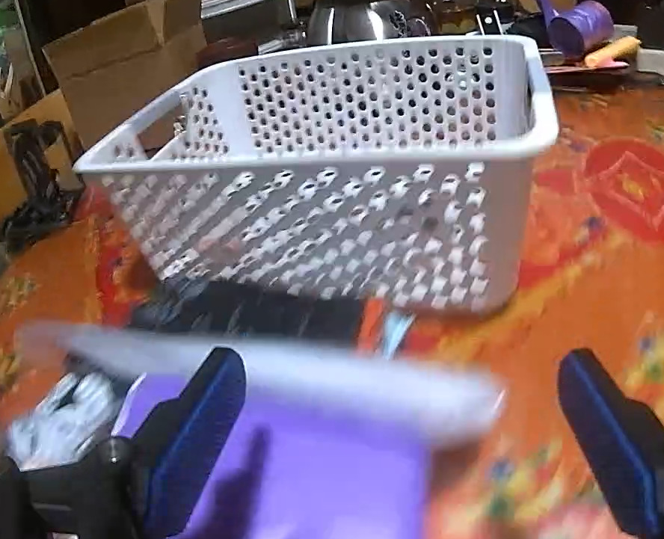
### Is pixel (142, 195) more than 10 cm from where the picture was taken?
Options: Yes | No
Yes

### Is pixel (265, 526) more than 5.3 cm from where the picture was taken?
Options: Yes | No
Yes

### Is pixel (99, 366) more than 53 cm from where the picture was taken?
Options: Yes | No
No

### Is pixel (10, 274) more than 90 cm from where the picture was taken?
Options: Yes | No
No

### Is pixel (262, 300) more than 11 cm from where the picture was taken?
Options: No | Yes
Yes

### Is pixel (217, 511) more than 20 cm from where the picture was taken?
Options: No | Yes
No

